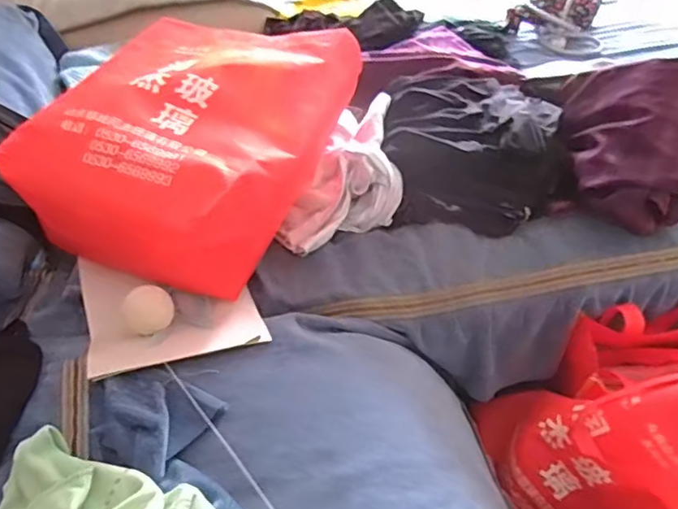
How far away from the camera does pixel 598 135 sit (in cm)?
77.6

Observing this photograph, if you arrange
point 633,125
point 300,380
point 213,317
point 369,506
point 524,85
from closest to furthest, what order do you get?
point 369,506
point 300,380
point 213,317
point 633,125
point 524,85

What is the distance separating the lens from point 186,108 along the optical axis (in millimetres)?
710

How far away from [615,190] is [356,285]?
334 mm

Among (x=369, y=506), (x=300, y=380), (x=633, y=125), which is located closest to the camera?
(x=369, y=506)

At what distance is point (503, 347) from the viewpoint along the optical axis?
772 millimetres

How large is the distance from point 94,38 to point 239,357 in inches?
36.75

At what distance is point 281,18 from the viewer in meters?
1.301

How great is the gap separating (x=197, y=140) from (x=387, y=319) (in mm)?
310

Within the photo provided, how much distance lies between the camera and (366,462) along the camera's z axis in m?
0.546

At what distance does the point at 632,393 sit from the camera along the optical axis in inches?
25.24

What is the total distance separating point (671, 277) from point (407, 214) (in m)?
0.349

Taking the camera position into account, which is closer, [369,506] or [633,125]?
[369,506]

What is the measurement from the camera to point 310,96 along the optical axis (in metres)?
0.722

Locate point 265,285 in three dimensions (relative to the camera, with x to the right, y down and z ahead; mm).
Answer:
(-90, 42, 707)

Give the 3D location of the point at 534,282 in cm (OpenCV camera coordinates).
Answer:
(24.8, 4.0, 73.9)

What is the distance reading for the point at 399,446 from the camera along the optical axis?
1.866 ft

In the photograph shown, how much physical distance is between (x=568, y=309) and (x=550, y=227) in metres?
0.113

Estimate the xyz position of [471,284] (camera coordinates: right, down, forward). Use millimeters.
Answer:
(168, 43, 738)

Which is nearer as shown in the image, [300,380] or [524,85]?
[300,380]

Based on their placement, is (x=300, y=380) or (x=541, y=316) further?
(x=541, y=316)

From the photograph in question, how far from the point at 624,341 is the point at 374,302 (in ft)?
1.078

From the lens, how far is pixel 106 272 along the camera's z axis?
2.775 ft
